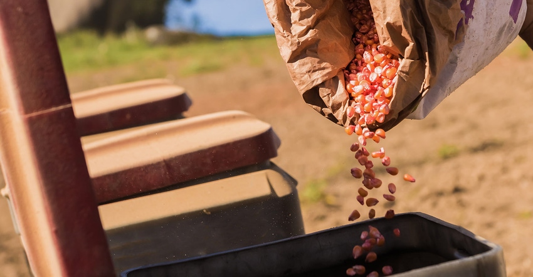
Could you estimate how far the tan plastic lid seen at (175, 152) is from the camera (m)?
1.46
